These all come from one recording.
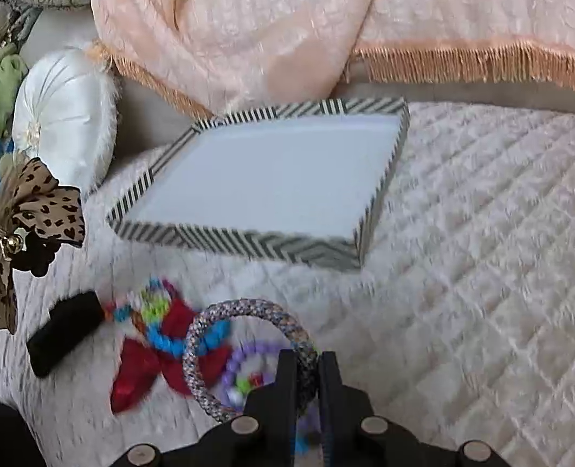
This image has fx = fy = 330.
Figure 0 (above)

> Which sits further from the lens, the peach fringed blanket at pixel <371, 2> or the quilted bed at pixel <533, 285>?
the peach fringed blanket
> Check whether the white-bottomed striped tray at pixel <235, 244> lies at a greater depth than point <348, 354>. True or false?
true
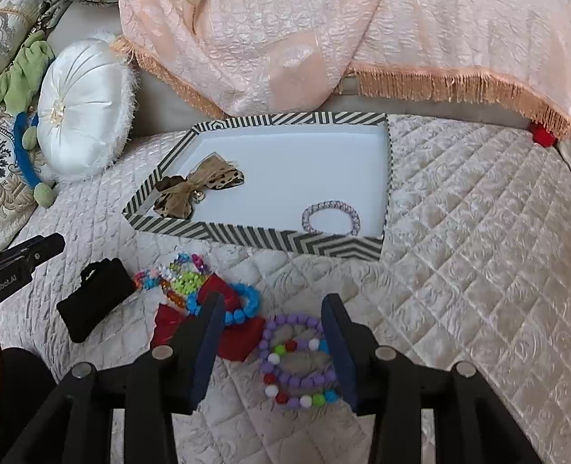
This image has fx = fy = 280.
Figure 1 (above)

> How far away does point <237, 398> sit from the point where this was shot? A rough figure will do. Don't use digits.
one hundred eighty-eight millimetres
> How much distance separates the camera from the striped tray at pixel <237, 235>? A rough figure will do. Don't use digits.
two hundred eighty-two millimetres
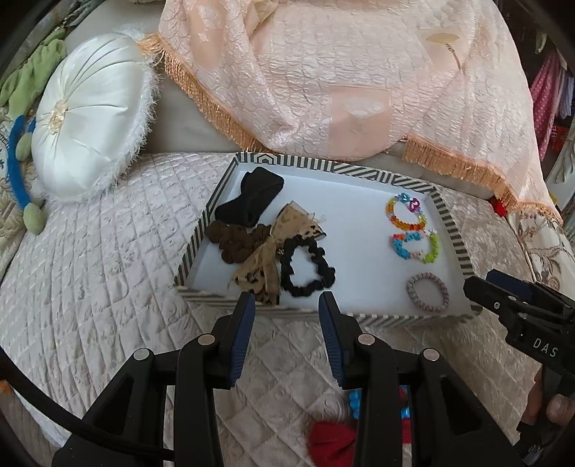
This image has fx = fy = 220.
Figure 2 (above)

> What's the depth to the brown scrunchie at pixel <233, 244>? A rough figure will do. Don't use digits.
two hundred twenty-five millimetres
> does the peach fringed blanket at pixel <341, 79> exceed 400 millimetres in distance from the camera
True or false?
false
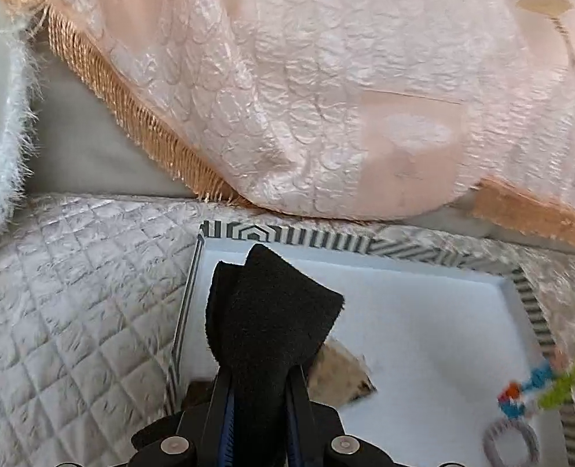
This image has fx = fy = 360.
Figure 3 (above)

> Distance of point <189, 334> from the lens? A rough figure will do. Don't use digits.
two hundred thirty-five millimetres
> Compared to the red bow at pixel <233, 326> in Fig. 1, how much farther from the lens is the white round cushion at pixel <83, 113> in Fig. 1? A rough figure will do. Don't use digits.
two hundred thirty millimetres
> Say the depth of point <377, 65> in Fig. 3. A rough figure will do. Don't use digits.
two hundred ninety-nine millimetres
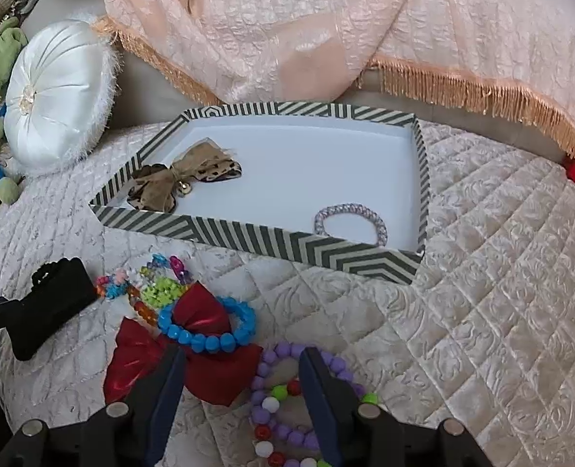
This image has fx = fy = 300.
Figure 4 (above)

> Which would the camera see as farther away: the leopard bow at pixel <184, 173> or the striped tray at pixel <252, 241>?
the leopard bow
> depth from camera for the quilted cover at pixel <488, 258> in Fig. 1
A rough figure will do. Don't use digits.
two hundred twenty millimetres
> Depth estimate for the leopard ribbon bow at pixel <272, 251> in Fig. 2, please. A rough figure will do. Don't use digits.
two hundred five millimetres
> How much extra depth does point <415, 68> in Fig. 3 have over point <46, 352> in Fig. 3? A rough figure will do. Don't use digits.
seventy-seven millimetres
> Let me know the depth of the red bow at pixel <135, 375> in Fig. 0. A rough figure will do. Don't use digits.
two hundred nineteen millimetres
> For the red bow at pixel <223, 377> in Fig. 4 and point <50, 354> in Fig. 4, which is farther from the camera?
point <50, 354> in Fig. 4
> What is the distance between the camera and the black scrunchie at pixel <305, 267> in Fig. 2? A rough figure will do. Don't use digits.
two hundred thirty-six millimetres
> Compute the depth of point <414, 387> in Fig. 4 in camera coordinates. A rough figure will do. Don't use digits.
one hundred fifty-two millimetres
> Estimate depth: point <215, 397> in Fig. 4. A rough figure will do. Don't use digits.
one hundred forty-one millimetres
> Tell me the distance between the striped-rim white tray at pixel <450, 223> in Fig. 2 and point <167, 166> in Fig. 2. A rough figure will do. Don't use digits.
four hundred ninety-eight millimetres
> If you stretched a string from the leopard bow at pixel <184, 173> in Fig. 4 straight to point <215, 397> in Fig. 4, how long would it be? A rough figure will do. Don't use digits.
two hundred thirty-one millimetres
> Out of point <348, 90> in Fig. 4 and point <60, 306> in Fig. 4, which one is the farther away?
point <348, 90> in Fig. 4
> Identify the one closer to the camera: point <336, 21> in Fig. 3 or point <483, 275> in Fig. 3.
point <336, 21> in Fig. 3
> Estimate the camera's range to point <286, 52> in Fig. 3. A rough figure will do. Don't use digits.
two hundred ninety-six millimetres
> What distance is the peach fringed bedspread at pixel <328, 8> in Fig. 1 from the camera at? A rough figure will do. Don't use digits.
three hundred twenty-one millimetres
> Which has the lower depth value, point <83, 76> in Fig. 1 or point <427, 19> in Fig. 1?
point <427, 19> in Fig. 1
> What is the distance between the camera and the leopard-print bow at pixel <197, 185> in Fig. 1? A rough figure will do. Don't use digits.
three hundred fifty millimetres
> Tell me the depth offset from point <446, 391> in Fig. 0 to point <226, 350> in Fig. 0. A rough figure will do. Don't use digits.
fifty-five millimetres
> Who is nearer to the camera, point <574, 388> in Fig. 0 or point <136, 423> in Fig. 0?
point <574, 388> in Fig. 0
